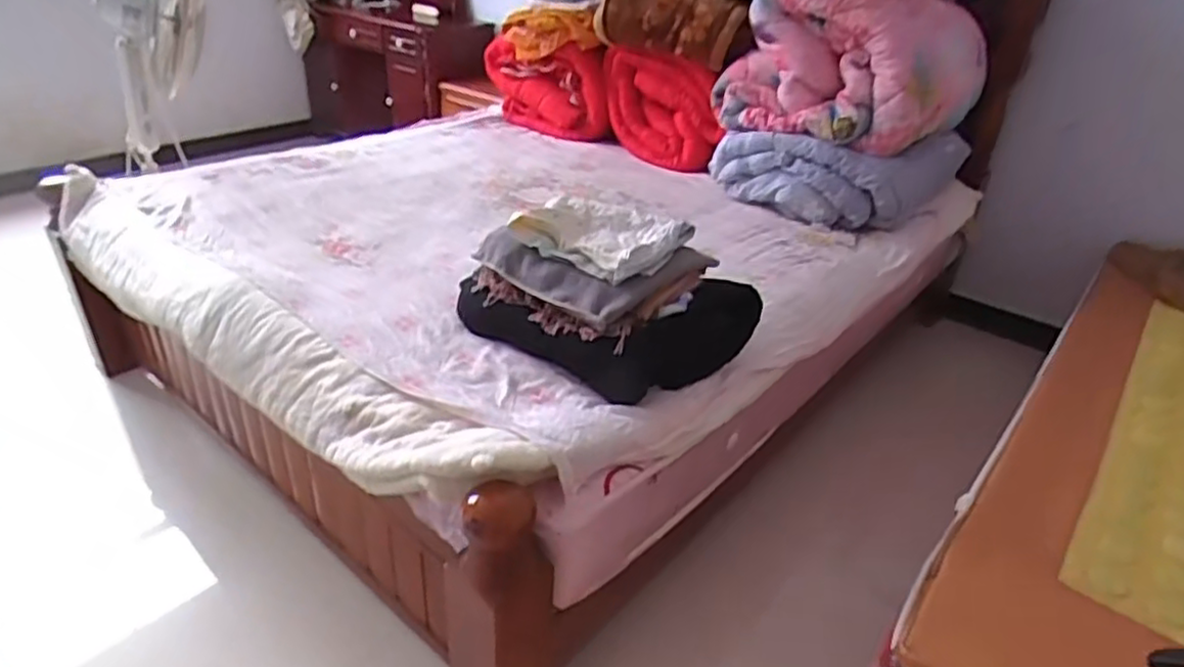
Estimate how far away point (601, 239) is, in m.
1.330
